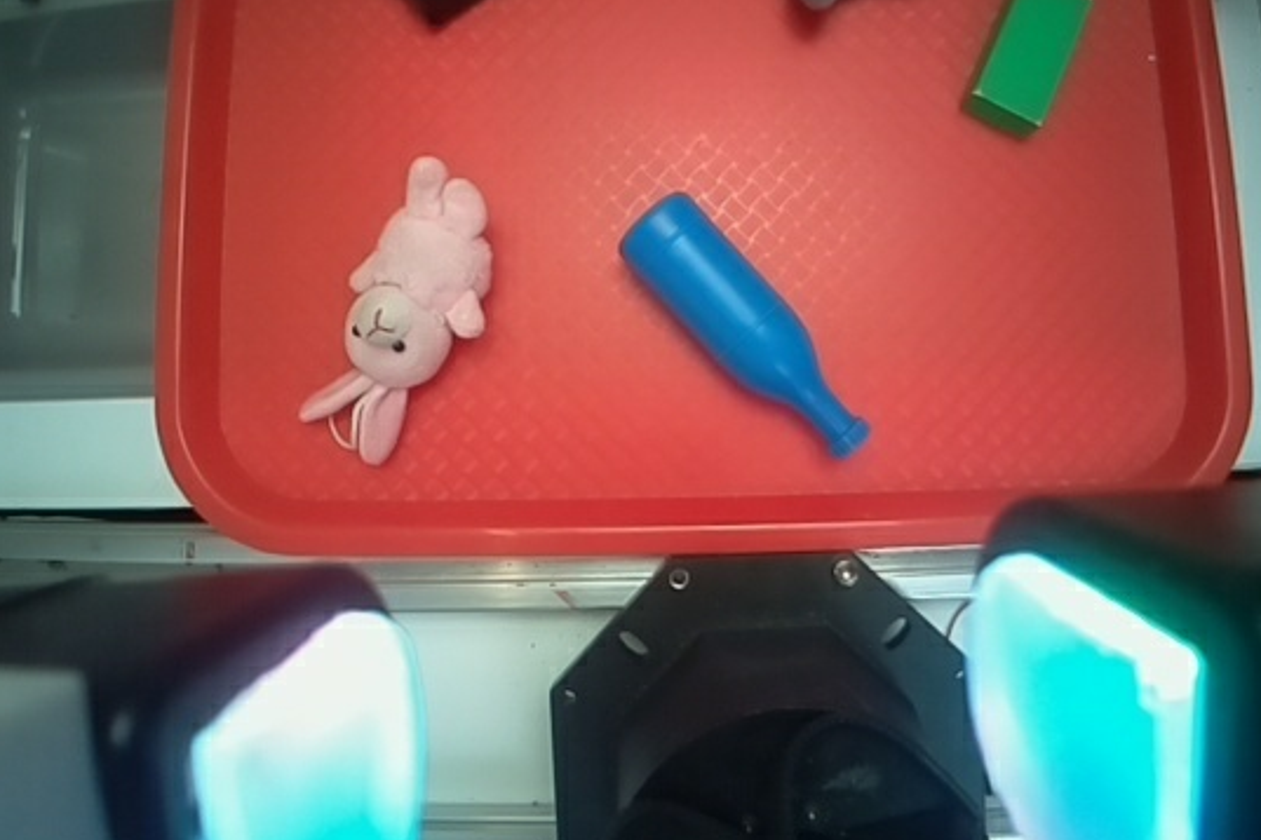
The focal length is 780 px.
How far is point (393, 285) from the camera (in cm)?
27.0
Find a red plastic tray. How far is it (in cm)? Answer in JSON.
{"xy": [1114, 376], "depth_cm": 30.1}
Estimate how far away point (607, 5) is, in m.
0.31
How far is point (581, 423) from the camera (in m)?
0.30
